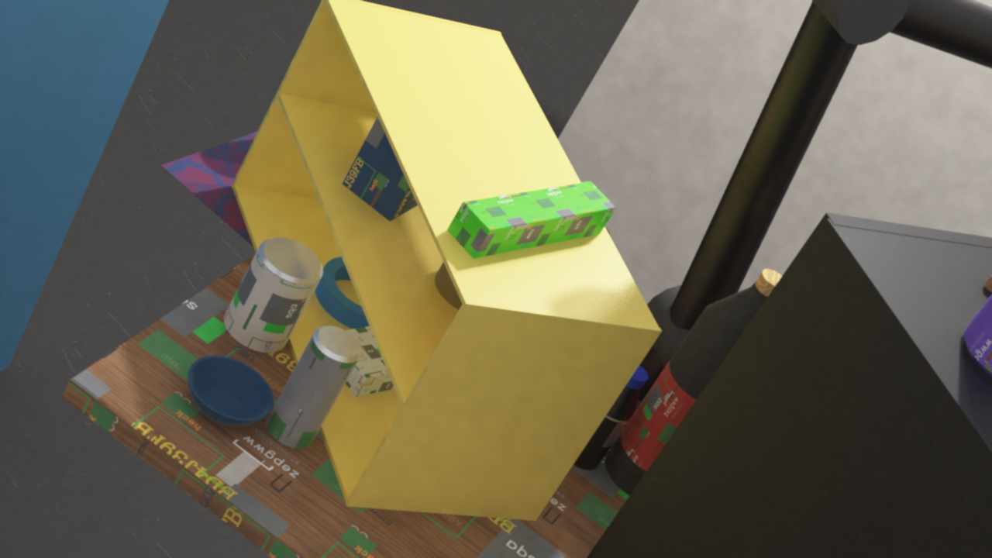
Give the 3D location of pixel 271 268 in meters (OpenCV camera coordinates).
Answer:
(-0.237, -0.011, 2.164)

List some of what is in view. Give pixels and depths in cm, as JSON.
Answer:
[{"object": "box", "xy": [530, 218], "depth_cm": 204.5}, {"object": "can", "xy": [273, 294], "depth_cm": 217.5}]

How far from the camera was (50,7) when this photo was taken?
235.0cm

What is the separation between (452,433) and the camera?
207.4 cm

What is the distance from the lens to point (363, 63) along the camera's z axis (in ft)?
7.25

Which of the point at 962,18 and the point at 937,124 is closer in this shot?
the point at 962,18

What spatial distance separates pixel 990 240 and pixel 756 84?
56.32 inches

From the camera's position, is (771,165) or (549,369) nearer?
(549,369)

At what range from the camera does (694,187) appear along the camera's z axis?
11.700ft

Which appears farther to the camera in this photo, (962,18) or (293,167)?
(293,167)

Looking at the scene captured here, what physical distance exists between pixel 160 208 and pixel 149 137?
19.8cm

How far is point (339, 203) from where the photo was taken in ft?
7.37

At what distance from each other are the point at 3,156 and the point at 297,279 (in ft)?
1.75

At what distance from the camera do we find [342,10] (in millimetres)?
2280

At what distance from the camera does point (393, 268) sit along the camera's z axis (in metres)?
2.20

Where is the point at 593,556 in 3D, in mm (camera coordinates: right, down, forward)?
(103, 294, 2174)

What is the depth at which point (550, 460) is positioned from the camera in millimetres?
2156

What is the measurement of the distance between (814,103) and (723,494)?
17.06 inches
